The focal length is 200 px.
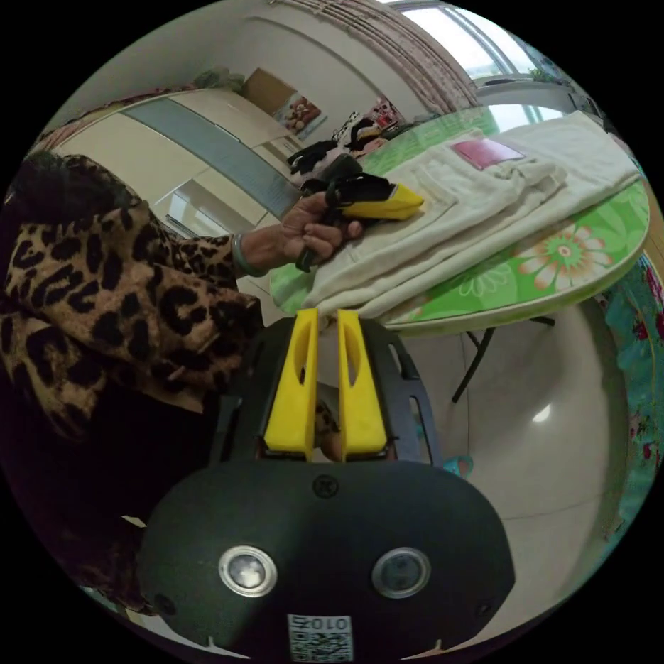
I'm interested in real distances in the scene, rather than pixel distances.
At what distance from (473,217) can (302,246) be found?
0.209 meters

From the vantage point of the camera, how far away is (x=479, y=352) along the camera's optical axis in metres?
0.723

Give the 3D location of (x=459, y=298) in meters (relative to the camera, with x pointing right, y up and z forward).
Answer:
(0.102, 0.027, 0.140)

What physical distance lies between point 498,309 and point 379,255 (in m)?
0.111

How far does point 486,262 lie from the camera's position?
13.3 centimetres

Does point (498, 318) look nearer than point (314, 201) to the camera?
Yes

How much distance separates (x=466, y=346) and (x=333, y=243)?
1038mm

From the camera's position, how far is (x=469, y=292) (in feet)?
0.447

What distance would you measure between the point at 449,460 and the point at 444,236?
3.189 ft

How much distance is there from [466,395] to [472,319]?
3.158 ft

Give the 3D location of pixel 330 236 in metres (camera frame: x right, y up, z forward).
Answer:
(-0.001, 0.125, 0.245)

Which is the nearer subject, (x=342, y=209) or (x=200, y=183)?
(x=342, y=209)

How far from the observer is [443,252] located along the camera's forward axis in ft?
0.488

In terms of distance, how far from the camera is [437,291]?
0.158m

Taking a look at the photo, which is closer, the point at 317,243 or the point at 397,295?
the point at 397,295

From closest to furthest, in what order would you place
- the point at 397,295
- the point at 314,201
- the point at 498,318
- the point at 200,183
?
the point at 498,318 → the point at 397,295 → the point at 314,201 → the point at 200,183

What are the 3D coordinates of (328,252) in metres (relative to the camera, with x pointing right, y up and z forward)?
(-0.004, 0.106, 0.253)

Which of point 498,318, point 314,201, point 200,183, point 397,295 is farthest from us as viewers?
point 200,183

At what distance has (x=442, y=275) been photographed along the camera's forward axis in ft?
0.488

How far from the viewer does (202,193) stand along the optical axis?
719mm

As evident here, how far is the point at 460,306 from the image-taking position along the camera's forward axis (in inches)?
5.38

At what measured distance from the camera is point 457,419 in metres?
0.809

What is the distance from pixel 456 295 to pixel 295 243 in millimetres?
217
